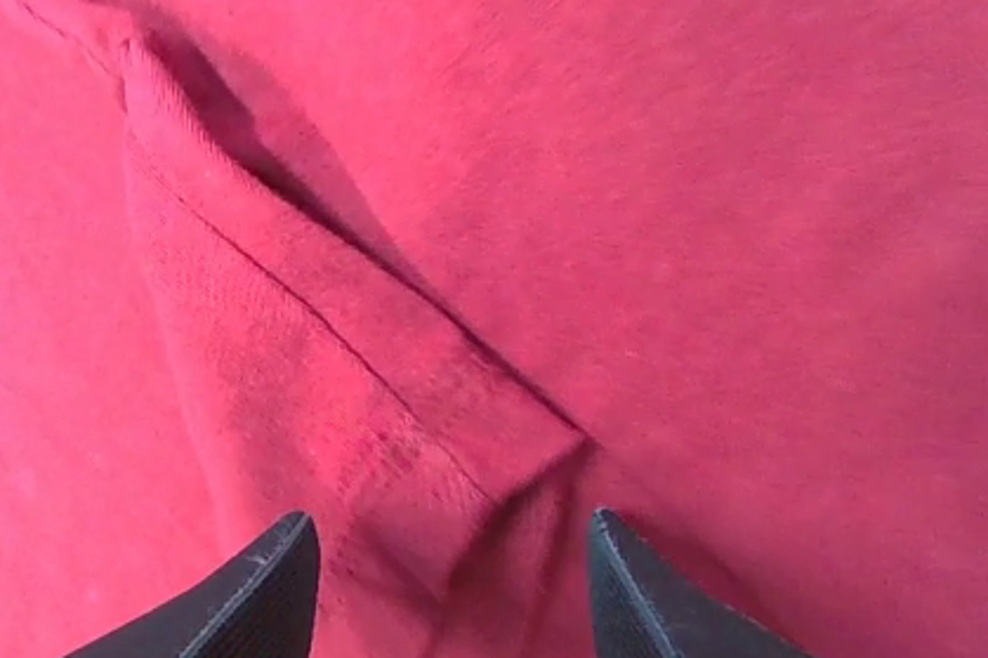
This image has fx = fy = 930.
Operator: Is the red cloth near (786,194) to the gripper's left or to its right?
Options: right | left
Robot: right
